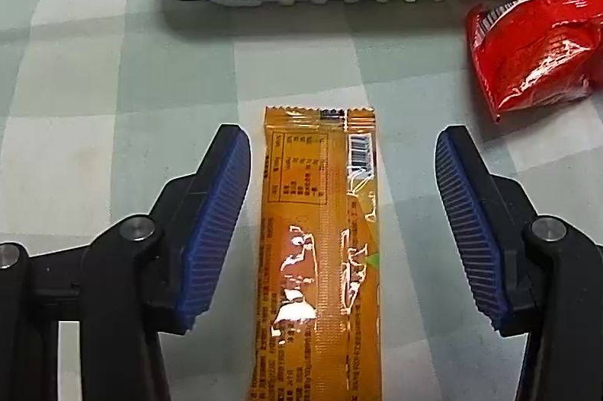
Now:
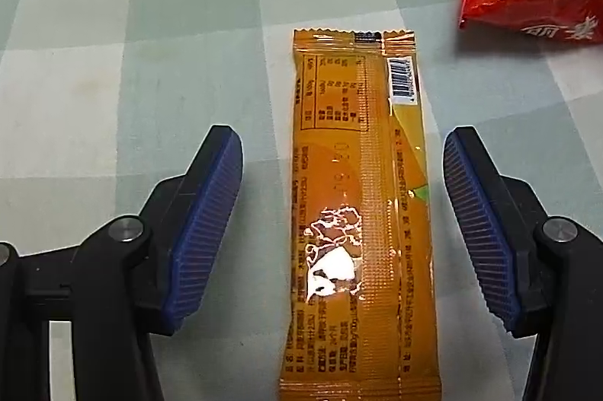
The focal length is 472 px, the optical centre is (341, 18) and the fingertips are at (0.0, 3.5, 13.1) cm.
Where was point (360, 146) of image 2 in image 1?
[319, 218]
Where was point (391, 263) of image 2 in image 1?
[341, 319]
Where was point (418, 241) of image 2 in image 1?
[367, 301]
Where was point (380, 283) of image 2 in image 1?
[330, 336]
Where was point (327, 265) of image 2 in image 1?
[291, 313]
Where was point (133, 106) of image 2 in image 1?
[124, 174]
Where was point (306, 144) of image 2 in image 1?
[271, 216]
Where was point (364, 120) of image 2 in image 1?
[324, 194]
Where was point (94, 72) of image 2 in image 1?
[89, 141]
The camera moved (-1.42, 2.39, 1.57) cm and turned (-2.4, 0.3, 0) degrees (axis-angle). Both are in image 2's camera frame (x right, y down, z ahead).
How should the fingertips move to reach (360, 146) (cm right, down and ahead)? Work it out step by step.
In image 1: (319, 218)
Lens distortion: too large to triangulate
Estimated depth: about 14.1 cm
Right of the camera = (x - centre x) * depth / focal length = (360 - 341) * 14.1 / 472 = 0.6 cm
Down from the camera = (y - centre y) * depth / focal length = (146 - 18) * 14.1 / 472 = 3.8 cm
Offset = (right, down, depth) - fingertips = (0.6, 3.8, 14.1) - (0.0, 3.5, 13.1) = (0.6, 0.3, 1.0) cm
If I closed now, would that point be between the fingertips? maybe
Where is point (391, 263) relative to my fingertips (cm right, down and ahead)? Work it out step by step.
In image 1: (341, 319)
Lens distortion: too large to triangulate
Estimated depth: about 11.7 cm
Right of the camera: about 1.4 cm
Down from the camera: about 6.8 cm
Offset = (right, down, depth) - fingertips = (1.4, 6.8, 11.7) - (0.0, 3.5, 13.1) = (1.4, 3.3, -1.4) cm
If I closed now, would that point be between the fingertips? no
